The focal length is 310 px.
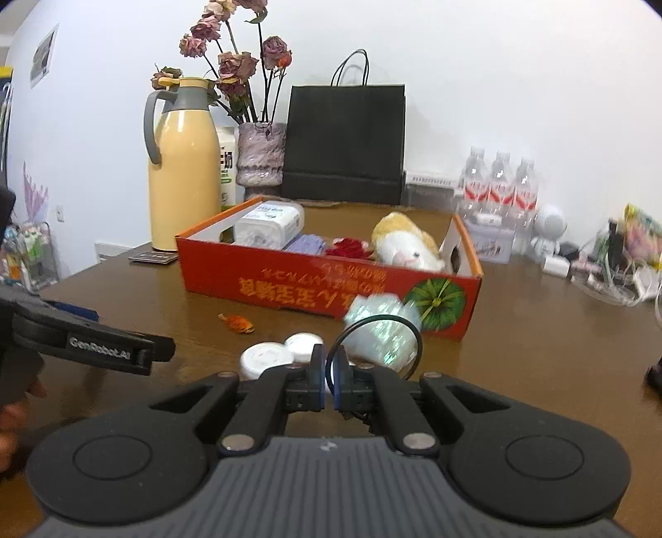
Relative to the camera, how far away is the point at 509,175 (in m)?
0.583

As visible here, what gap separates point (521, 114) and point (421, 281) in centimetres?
58.8

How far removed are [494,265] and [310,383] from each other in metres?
0.535

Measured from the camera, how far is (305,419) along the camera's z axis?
0.608 ft

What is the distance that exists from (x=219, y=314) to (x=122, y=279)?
0.650 ft

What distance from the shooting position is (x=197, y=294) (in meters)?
0.345

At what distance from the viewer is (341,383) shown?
95mm

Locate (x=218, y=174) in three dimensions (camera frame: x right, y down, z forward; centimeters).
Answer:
(-20.1, -18.4, 51.0)

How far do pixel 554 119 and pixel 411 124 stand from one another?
36.0cm

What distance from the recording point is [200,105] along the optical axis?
0.444 m

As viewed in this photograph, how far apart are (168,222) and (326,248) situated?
0.281 meters

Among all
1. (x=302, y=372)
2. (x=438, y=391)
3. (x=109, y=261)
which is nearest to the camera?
(x=438, y=391)

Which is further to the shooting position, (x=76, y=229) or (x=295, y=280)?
(x=76, y=229)

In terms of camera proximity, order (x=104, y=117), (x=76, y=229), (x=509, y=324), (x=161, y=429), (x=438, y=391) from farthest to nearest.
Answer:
(x=76, y=229) → (x=104, y=117) → (x=509, y=324) → (x=438, y=391) → (x=161, y=429)

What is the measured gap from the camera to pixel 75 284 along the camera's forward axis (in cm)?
34.3

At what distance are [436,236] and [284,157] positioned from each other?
0.368 meters

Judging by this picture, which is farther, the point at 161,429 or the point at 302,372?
the point at 302,372

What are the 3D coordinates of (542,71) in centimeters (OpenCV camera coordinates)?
(50.1, -48.3, 47.4)

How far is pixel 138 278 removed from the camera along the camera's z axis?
0.379 m

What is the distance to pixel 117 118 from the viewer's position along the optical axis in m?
0.829

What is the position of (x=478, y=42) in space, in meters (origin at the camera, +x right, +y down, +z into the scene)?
(0.344, -0.544, 0.499)

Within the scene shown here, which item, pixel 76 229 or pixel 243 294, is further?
pixel 76 229

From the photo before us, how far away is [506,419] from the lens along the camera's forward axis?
2.25 inches
